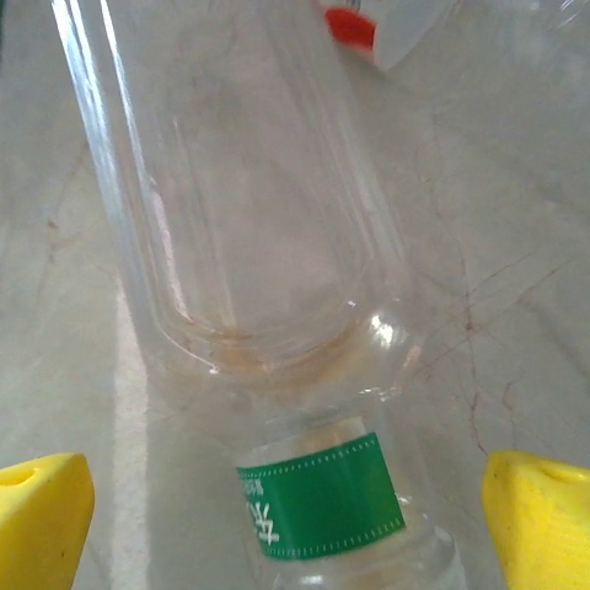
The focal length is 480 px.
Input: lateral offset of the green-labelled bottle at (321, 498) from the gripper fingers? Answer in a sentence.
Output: The off-center distance of the green-labelled bottle at (321, 498) from the gripper centerline is 0.6 cm right.
